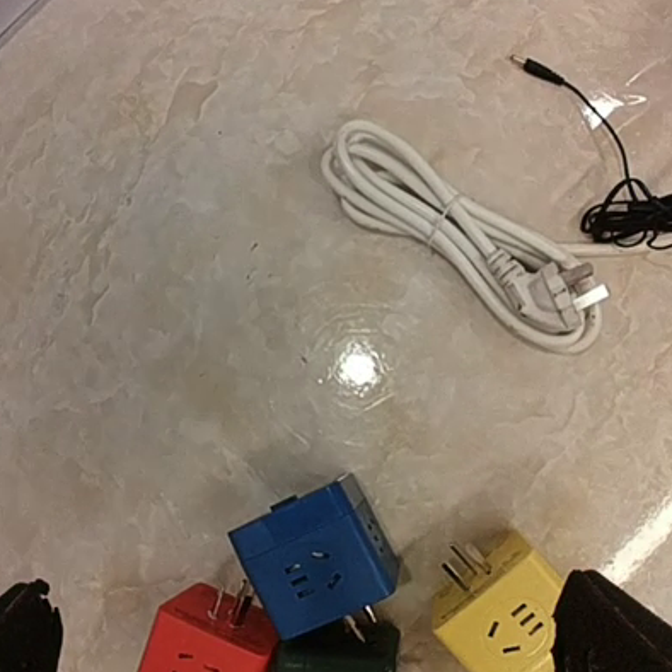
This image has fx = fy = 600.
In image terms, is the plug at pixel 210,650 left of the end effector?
yes

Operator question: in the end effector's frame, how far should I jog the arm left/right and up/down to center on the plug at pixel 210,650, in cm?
4.2 cm to the left, 16.7 cm down.

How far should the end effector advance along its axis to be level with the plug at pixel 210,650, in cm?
9.9 cm.

